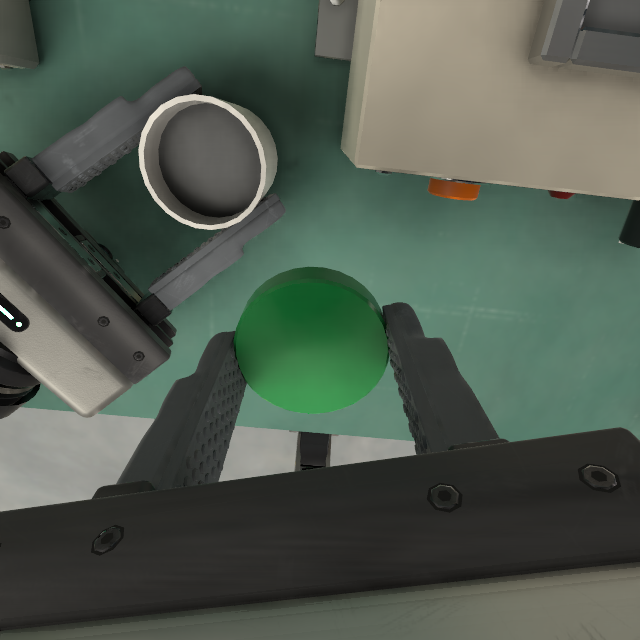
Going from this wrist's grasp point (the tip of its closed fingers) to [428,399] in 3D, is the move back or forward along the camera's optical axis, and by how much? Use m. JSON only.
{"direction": "back", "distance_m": 0.059}

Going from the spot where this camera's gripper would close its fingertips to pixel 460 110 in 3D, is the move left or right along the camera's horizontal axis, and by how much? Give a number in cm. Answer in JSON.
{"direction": "right", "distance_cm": 4.3}

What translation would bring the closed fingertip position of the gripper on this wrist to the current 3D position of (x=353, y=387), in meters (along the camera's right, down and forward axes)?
(0.015, 0.017, -0.005)

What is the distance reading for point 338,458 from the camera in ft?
4.532

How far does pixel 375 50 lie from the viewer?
10.8cm

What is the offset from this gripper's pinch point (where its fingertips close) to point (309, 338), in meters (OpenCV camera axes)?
(-0.001, -0.001, -0.014)

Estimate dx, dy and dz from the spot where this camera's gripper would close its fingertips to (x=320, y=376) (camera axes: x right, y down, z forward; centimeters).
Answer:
(0.3, 1.3, -0.7)

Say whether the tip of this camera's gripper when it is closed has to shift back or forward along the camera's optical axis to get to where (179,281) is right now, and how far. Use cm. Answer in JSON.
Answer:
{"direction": "forward", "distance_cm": 3.2}

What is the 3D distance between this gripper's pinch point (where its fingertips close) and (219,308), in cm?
11.8

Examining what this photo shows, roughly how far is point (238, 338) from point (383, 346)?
2.01 inches

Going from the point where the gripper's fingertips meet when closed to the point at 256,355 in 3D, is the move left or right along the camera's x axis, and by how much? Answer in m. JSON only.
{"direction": "left", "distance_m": 0.020}

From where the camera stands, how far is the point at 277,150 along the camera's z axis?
21.1 centimetres

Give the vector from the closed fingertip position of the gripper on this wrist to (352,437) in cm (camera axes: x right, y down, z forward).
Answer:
(11.3, 39.0, 118.7)

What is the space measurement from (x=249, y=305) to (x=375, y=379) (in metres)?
0.053

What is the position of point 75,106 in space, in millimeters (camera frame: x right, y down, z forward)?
(-125, -109, 202)

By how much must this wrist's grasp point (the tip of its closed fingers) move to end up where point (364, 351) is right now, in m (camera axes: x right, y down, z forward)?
(0.018, 0.003, -0.012)

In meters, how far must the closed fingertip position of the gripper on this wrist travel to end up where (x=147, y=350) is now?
0.078

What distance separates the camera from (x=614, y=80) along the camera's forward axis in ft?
0.363

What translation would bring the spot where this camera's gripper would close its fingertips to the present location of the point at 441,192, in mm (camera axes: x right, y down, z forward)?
(55, -62, 17)

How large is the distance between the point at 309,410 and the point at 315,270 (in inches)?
2.14
